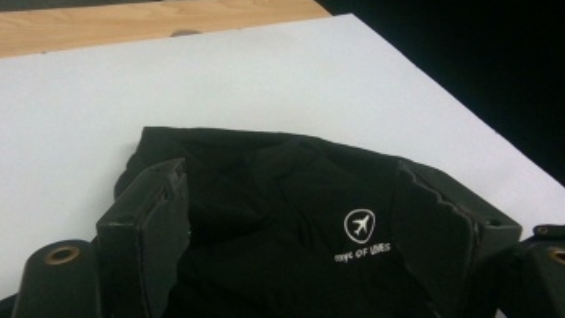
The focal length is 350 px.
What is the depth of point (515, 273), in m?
0.066
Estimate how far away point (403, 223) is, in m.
0.093
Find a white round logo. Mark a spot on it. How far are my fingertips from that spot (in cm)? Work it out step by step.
Where the fingertips would meet: at (288, 197), depth ≈ 11.4 cm
White round logo: at (359, 218), depth ≈ 25.2 cm
Forward = object depth − fingertip depth = 25.2 − 11.4 = 13.8 cm
Right of the fingertips ≈ 6.3 cm
Down from the fingertips ≈ 2.4 cm
Straight-line distance = √(forward² + right² + down²) = √(13.8² + 6.3² + 2.4²) = 15.4 cm
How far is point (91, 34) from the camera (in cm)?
35.4
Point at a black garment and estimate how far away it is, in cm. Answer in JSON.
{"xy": [293, 296], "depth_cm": 20.8}
